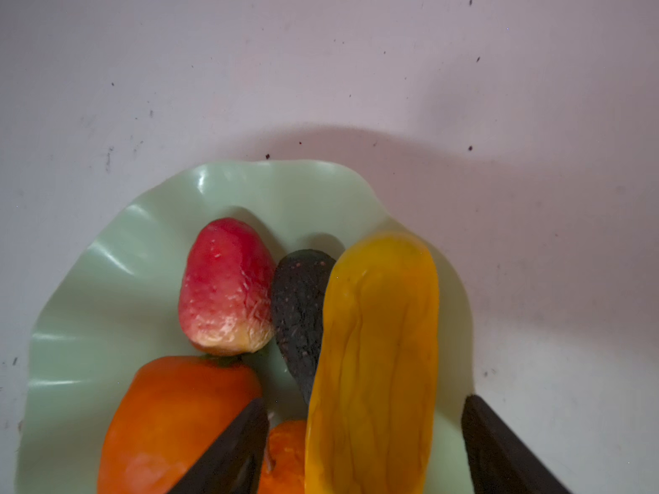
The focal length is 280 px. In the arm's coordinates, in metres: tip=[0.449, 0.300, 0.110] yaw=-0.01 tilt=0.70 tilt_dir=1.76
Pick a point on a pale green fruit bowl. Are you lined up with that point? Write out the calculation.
Pale green fruit bowl: pixel (105, 326)
Spot straight below the gripper: (382, 366)
Offset right in the picture ≈ -0.160 m
Offset up in the picture ≈ 0.024 m
Picture right, in the arm's axes = (cos(yaw), sin(yaw)) = (cos(-0.01), sin(-0.01)) = (1.000, -0.010)
Picture up, in the arm's axes = (-sin(yaw), cos(yaw)) = (0.010, 1.000)
Move = offset right * picture right + offset up * picture up = -0.160 * (1.000, -0.010) + 0.024 * (0.010, 1.000) = (-0.160, 0.026) m
New position = tip + move = (0.449, 0.300) + (-0.160, 0.026) = (0.289, 0.326) m
Distance to move = sqrt((-0.160)^2 + 0.026^2) = 0.162 m
Lined up (within 0.02 m)? 0.162 >= 0.02, so no
